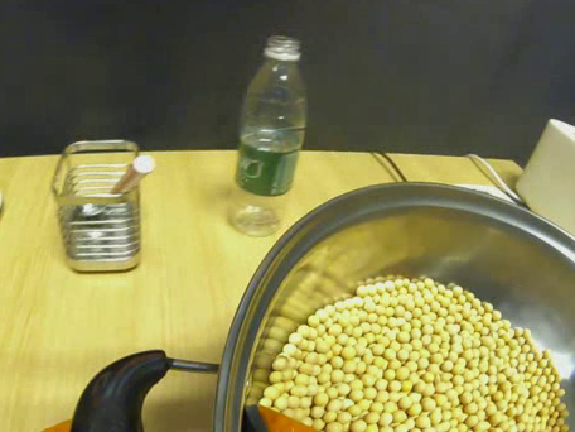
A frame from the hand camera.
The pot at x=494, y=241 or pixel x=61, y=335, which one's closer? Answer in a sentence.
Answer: Measured from the camera, the closer of pixel x=61, y=335 and the pot at x=494, y=241 is the pot at x=494, y=241.
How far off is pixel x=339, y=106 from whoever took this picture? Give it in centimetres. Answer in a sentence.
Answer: From the viewpoint of this photo, pixel x=339, y=106 is 67.4 centimetres away.
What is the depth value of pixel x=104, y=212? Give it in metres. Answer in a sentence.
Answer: Relative to the camera, pixel x=104, y=212 sits at a depth of 0.321 metres.
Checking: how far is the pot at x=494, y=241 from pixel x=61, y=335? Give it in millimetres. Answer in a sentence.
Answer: The direct distance between the pot at x=494, y=241 and pixel x=61, y=335 works out to 342 millimetres.
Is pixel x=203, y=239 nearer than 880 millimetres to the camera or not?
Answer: yes
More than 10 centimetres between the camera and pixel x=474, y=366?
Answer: yes
